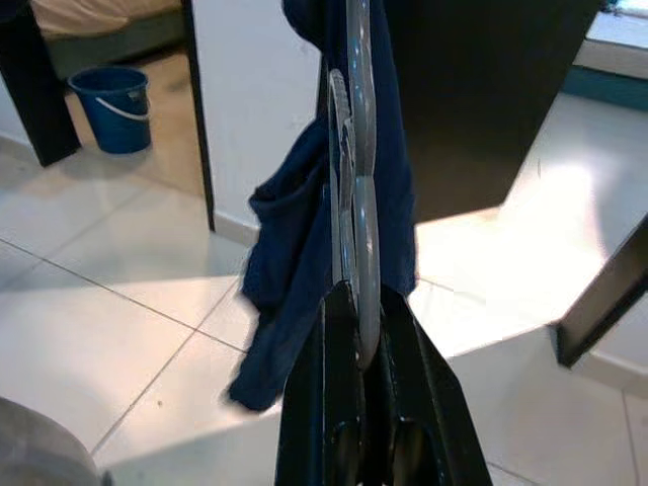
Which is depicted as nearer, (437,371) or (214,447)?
(437,371)

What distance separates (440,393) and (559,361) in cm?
115.4

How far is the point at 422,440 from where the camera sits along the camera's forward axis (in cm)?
6.2

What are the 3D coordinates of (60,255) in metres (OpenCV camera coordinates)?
(-0.778, 0.059, 1.210)

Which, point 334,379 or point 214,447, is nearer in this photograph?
point 334,379

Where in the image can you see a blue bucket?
(119, 106)

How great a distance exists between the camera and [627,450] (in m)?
0.878

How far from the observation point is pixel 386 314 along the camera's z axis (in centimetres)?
8.0

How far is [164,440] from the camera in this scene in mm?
859

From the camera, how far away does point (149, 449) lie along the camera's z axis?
845mm

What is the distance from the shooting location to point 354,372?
69mm

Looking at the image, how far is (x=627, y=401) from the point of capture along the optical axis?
0.953m

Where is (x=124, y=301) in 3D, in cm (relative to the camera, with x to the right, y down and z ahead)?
(-53.9, 17.7, 110.7)

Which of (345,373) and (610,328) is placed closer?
(345,373)

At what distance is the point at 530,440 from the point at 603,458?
0.146 meters

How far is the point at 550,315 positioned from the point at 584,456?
35.9 cm

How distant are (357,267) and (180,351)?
3.404 ft

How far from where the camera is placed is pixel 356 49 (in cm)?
8.6
